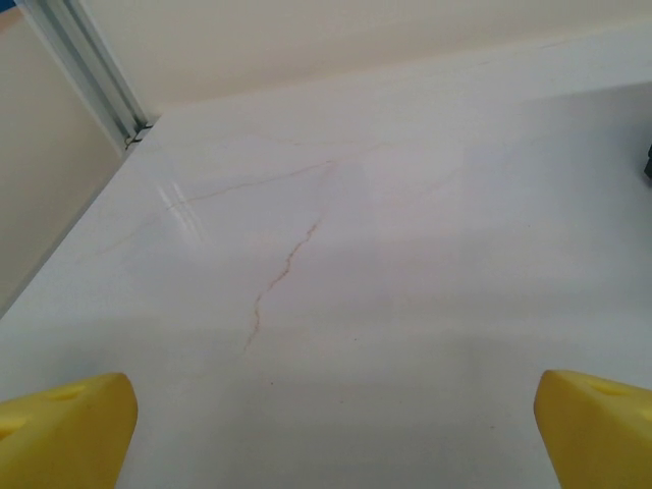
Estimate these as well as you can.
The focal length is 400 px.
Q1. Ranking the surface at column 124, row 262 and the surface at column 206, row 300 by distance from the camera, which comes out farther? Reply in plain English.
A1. That's the surface at column 124, row 262.

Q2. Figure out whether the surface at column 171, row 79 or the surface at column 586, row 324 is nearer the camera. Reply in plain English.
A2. The surface at column 586, row 324 sits closer.

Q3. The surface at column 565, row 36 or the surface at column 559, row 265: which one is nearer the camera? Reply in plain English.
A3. Should be the surface at column 559, row 265.

